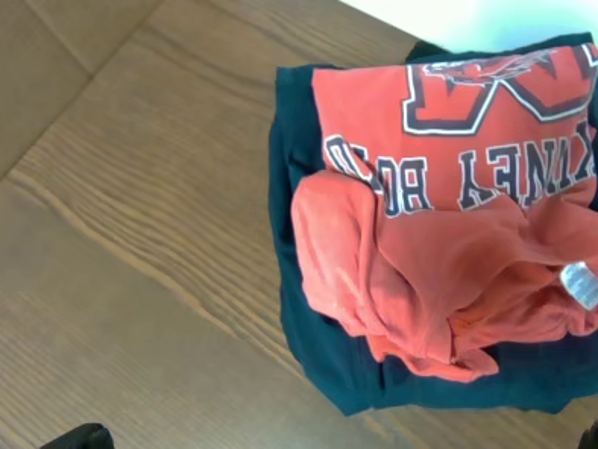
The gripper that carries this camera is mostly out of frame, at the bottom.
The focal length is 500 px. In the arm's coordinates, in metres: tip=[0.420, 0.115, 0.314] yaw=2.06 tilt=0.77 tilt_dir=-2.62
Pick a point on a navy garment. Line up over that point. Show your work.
Navy garment: at (554, 372)
Going straight down, the gripper lands at: (356, 435)
Gap right in the image ≈ 0.132 m
Gap up in the image ≈ 0.041 m
Image right, in the arm's axes = (cos(yaw), sin(yaw)) = (cos(2.06), sin(2.06)) = (-0.470, 0.883)
Image up, in the arm's axes = (-sin(yaw), cos(yaw)) = (-0.883, -0.470)
Move = gap right × image right + gap up × image up = 0.132 × (-0.470, 0.883) + 0.041 × (-0.883, -0.470) = (-0.098, 0.097) m
Goal = tip + move = (0.420, 0.115) + (-0.098, 0.097) = (0.322, 0.212) m
Distance to move = √((-0.098)² + 0.097²) = 0.138 m
Already lined up (within 0.02 m)? 0.138 ≥ 0.02, so no
